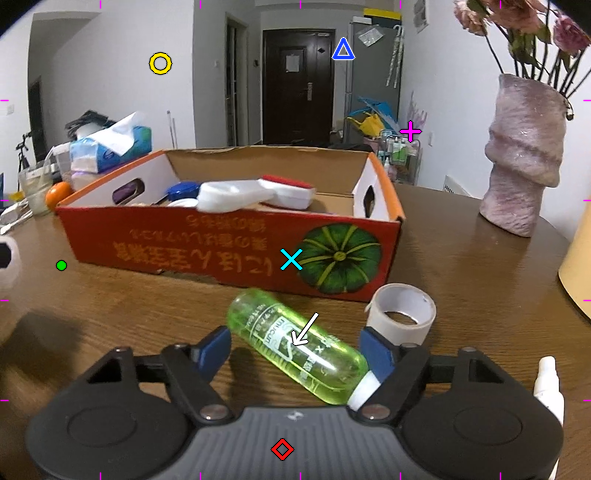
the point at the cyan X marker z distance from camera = 18.8 centimetres
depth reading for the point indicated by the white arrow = 13.5 centimetres
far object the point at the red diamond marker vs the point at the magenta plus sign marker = The point at the magenta plus sign marker
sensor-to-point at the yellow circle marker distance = 188.0 centimetres
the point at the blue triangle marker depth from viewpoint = 322.3 centimetres
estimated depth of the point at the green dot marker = 23.4 centimetres
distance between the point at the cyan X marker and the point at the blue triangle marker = 459.9 centimetres
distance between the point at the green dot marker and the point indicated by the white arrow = 29.5 centimetres
